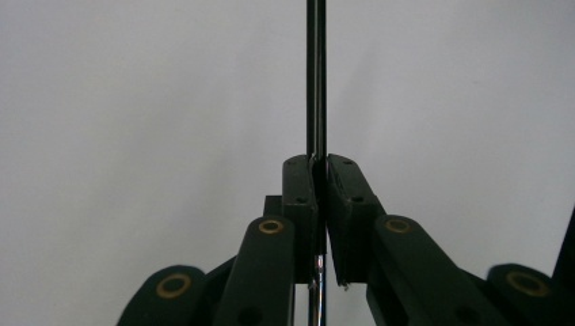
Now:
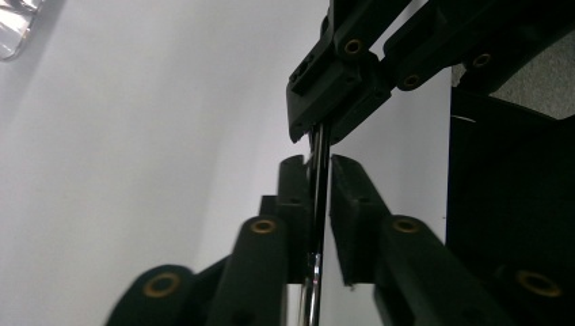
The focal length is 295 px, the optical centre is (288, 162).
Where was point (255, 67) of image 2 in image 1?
out of view
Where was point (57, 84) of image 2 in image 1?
out of view
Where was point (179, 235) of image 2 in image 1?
[285, 79]
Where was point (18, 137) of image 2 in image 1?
out of view
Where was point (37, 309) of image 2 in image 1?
[145, 100]
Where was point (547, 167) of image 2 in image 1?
out of view
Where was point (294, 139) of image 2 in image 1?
moved
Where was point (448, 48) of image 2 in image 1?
moved
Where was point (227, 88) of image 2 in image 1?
out of view
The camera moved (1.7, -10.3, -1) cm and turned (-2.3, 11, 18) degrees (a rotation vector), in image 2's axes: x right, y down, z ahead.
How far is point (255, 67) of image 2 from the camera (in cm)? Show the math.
In image 1: out of view, so can't triangulate
Estimated depth: about 23.2 cm
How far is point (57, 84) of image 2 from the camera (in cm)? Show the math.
In image 1: out of view, so can't triangulate
Estimated depth: about 21.9 cm
